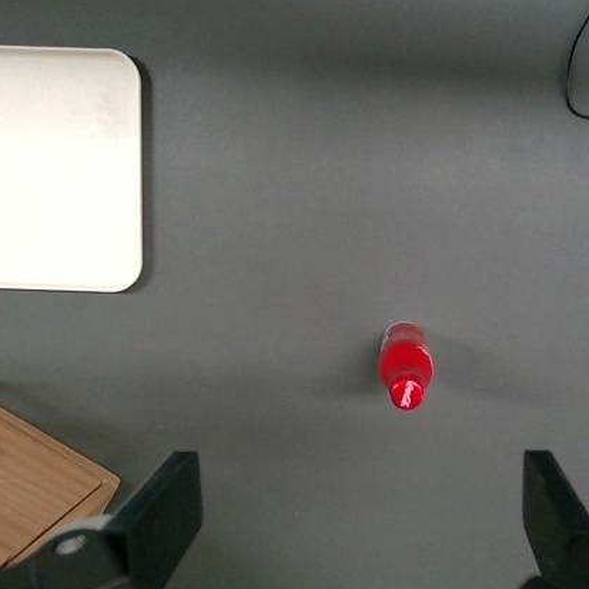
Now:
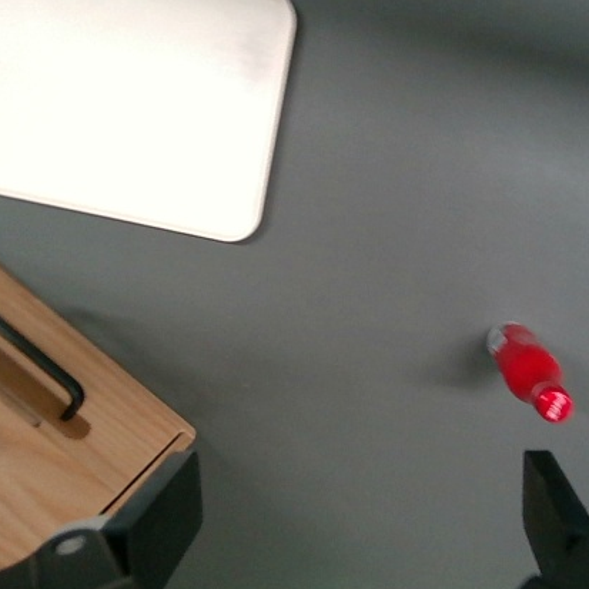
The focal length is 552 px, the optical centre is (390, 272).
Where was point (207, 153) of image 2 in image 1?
[83, 212]
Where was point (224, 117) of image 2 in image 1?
[93, 176]
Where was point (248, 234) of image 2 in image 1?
[135, 281]
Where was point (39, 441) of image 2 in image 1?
out of view
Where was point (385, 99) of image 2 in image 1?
[239, 132]
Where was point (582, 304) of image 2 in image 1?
[466, 292]
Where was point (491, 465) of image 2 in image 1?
[411, 465]
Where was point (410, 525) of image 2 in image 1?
[344, 538]
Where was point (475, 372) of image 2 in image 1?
[374, 377]
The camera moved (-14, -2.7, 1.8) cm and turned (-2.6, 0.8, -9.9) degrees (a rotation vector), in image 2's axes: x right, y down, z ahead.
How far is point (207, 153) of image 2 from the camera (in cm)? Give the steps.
Same point in image 1: (83, 212)
Lens distortion: small
With the camera's turn undone = (83, 212) rotated by (2.6, -0.8, 9.9) degrees = (88, 133)
Parallax in x = 88 - 207 = -119 px
Pixels from centre = 88 - 390 = -302 px
Depth = (focal length * move right - pixels from centre * move ahead) / parallax = (552 * (-14) - (-302) * 1.8) / (-119) = (-7728 - (-543.6)) / (-119) = -7184.4 / (-119) = 60.4 cm
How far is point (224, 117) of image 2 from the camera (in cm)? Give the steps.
Same point in image 1: (93, 176)
Lens distortion: small
With the camera's turn undone = (93, 176) rotated by (2.6, -0.8, 9.9) degrees = (103, 98)
Parallax in x = 103 - 224 = -121 px
Pixels from centre = 103 - 390 = -287 px
Depth = (focal length * move right - pixels from centre * move ahead) / parallax = (552 * (-14) - (-287) * 1.8) / (-121) = (-7728 - (-516.6)) / (-121) = -7211.4 / (-121) = 59.6 cm
